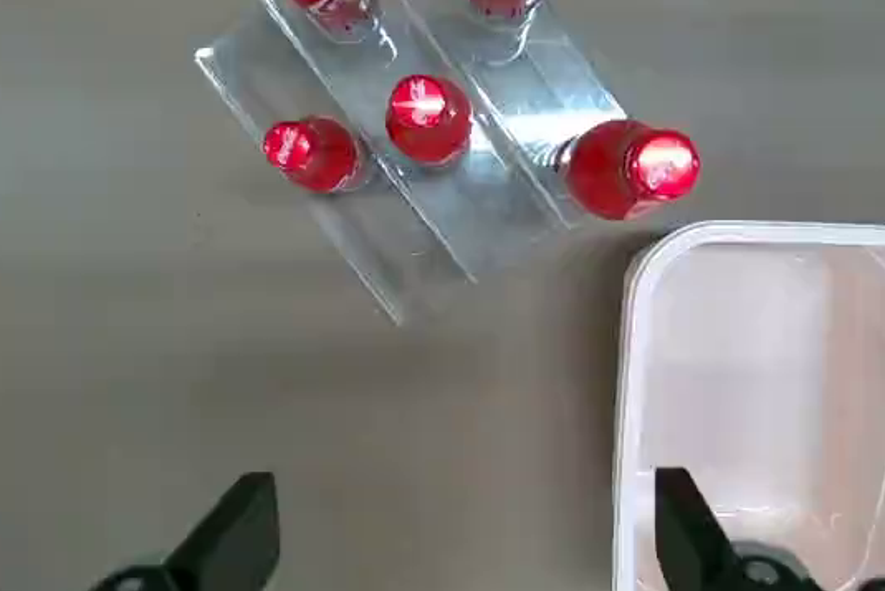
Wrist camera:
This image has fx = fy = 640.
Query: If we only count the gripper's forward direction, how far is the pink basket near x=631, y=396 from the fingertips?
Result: 29.0 cm
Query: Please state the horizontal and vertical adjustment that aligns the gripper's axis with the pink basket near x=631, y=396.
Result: 9.5 cm to the right, 8.4 cm down
